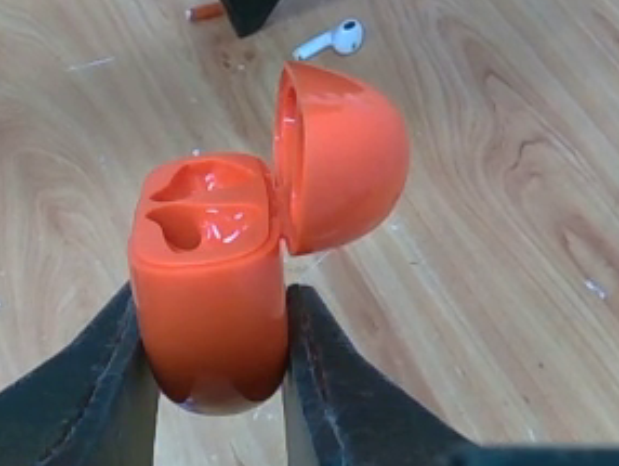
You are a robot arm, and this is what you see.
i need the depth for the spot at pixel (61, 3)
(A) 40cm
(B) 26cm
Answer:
A
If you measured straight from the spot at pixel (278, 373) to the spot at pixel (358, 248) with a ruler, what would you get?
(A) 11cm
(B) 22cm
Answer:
B
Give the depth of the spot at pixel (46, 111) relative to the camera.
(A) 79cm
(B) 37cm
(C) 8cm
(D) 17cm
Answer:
B
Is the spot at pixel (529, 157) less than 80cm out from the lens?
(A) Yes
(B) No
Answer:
A
